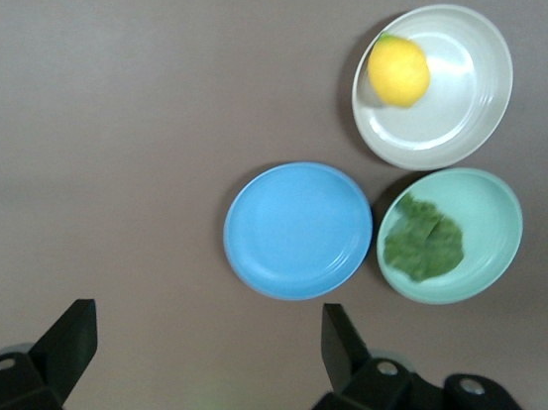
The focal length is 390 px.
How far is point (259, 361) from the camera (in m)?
0.597
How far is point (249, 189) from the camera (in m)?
0.515
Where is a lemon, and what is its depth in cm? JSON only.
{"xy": [399, 73], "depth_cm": 42.3}
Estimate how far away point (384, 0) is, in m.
0.466
